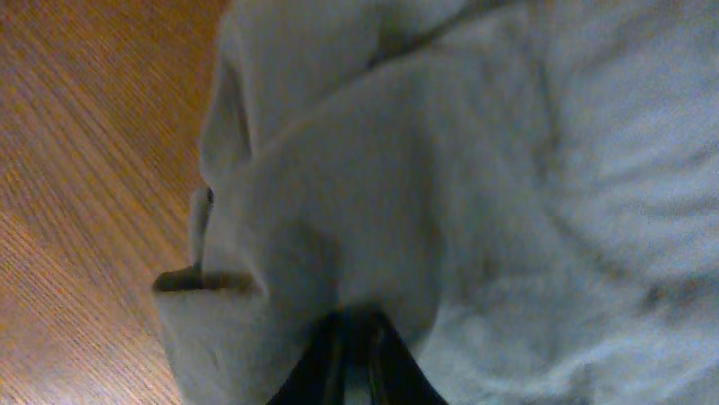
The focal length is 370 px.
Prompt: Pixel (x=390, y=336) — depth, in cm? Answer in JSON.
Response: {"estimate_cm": 7.8}

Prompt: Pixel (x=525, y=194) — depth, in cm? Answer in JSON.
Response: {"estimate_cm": 13.1}

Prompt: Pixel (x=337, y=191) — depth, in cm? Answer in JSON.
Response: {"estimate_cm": 11.6}

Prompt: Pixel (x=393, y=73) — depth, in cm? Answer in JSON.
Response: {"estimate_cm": 12.0}

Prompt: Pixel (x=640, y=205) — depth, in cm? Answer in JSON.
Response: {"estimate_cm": 13.3}

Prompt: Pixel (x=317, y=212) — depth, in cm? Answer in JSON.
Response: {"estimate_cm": 11.5}

